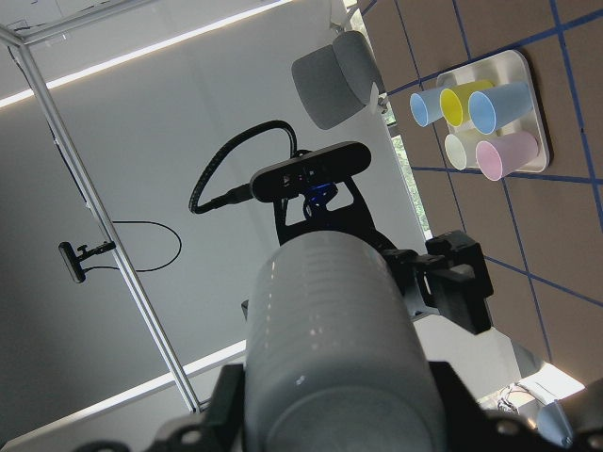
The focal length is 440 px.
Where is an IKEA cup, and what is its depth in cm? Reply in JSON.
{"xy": [503, 154], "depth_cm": 75.4}
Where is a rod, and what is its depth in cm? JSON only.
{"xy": [40, 89], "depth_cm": 117.1}
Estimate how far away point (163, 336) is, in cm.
135.0
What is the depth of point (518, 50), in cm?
72.8
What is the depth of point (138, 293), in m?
1.30
